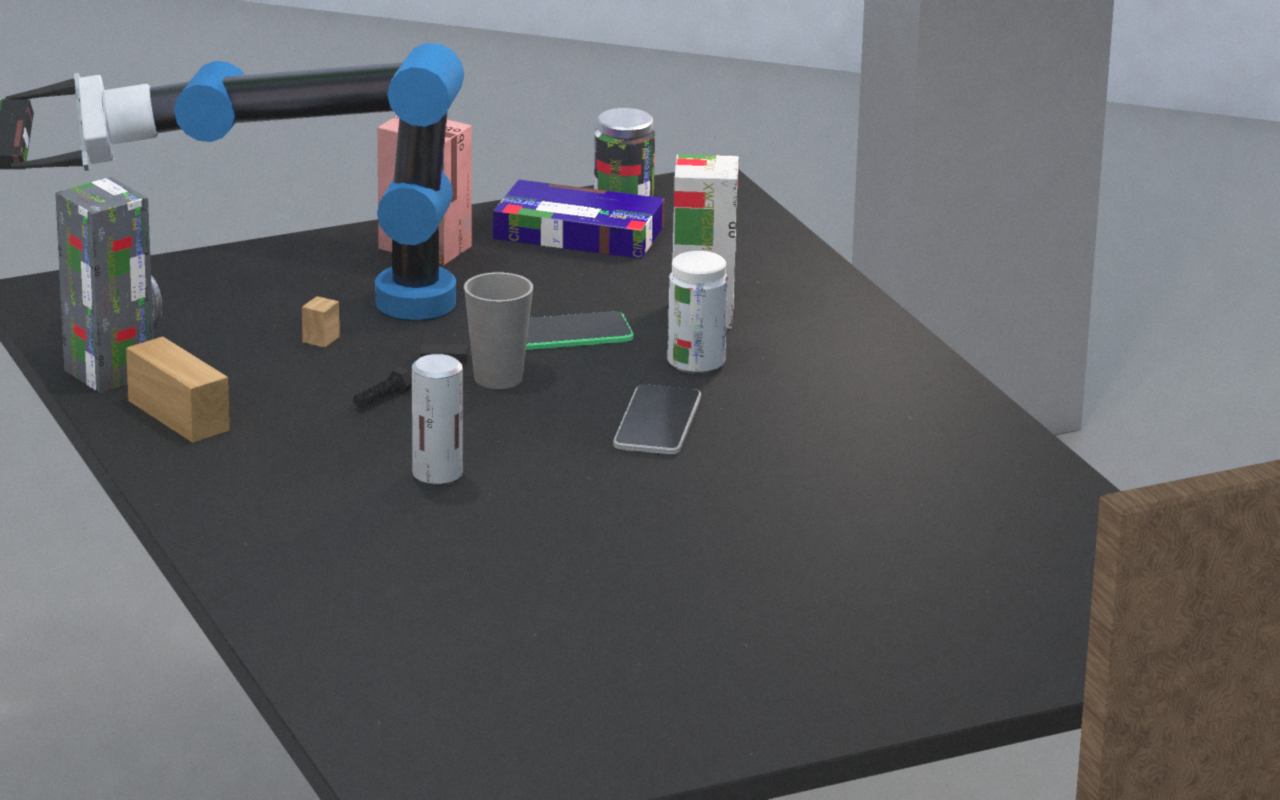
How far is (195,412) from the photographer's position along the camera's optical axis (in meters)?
4.27

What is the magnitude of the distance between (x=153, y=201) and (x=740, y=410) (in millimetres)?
2760

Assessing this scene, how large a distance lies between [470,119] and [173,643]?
1.99 metres

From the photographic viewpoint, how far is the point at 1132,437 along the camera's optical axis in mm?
6181

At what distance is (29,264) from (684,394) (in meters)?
2.55

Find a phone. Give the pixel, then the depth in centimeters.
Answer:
(657,419), 433.7 centimeters

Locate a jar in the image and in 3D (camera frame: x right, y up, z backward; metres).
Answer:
[625,152], at (-0.018, 0.302, -4.819)

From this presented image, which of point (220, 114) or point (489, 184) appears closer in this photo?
point (220, 114)

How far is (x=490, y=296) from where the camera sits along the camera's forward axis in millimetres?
4430

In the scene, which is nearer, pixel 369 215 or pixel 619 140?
pixel 619 140

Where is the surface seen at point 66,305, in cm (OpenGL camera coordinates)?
(-63.9, 10.5, -439.1)

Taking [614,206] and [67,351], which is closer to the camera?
[67,351]

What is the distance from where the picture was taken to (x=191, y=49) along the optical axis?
7.60 m

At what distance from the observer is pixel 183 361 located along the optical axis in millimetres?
4312

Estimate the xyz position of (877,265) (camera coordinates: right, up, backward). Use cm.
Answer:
(36.2, 20.5, -601.2)

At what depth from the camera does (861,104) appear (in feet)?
19.59

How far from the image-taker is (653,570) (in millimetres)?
4045

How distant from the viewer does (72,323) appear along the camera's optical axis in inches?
172.90

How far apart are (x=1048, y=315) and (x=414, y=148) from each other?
1.82 metres
